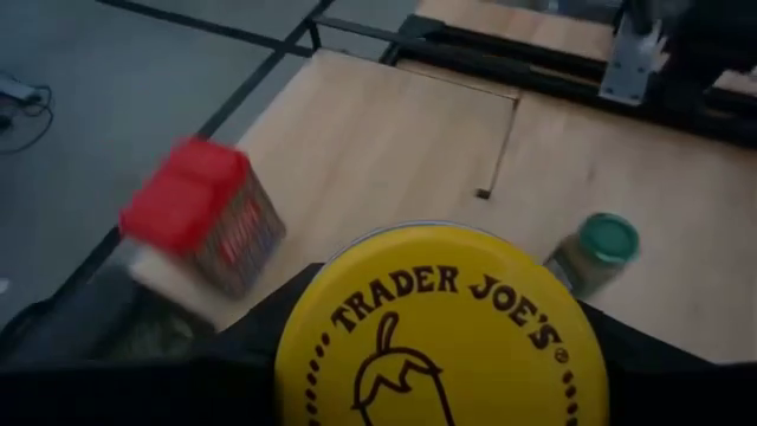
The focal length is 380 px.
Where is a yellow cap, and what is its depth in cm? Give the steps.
Location: (438, 336)
Endpoints: (286, 324), (589, 324)
Size in the image = 589 - 286 = 303 px
Physical size ~ 4.7 cm
Depth = focal length * physical size / size in the image = 380 * 4.7 / 303 = 5.9 cm
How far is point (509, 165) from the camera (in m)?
0.469
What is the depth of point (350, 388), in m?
0.057
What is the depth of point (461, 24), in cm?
59.7
